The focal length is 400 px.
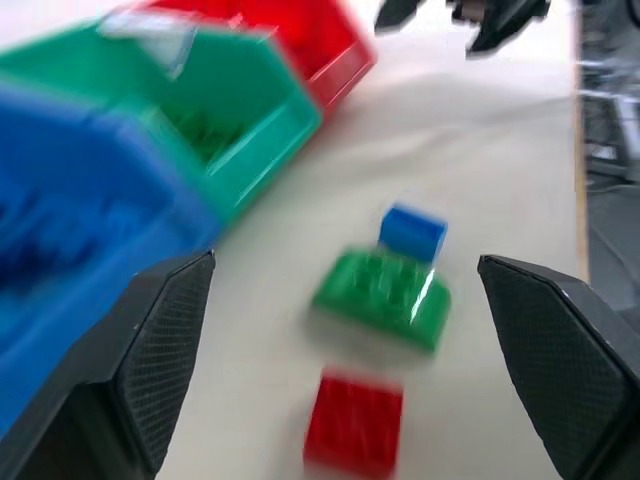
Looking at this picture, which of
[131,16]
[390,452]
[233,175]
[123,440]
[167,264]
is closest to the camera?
[123,440]

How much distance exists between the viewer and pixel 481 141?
0.966ft

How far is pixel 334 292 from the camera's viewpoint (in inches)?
7.43

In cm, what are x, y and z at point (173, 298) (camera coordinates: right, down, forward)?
(-2.8, 1.1, 7.5)

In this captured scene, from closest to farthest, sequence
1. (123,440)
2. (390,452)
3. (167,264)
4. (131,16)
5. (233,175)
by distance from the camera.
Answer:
(123,440) → (167,264) → (390,452) → (233,175) → (131,16)

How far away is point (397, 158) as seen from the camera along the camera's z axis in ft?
0.92

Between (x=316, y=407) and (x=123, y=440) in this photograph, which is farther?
(x=316, y=407)

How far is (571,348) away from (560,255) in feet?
0.56

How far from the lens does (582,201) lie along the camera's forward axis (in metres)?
0.25

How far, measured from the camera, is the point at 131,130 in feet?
0.55

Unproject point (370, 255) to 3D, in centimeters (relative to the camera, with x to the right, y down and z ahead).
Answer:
(2.6, 0.7, 20.1)

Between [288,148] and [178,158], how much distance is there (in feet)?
0.27

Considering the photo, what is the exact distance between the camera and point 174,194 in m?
0.18

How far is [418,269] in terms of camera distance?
0.635 ft

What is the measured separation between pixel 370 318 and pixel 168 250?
0.10 m

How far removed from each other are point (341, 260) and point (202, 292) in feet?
0.39

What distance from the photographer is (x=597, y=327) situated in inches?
2.53

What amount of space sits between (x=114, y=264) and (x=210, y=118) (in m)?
0.18

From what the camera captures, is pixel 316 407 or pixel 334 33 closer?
pixel 316 407

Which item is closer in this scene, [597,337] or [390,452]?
[597,337]

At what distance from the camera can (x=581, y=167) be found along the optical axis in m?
0.27

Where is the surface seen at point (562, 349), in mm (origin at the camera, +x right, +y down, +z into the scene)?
(43, 19, 69)

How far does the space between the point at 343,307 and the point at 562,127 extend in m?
0.24
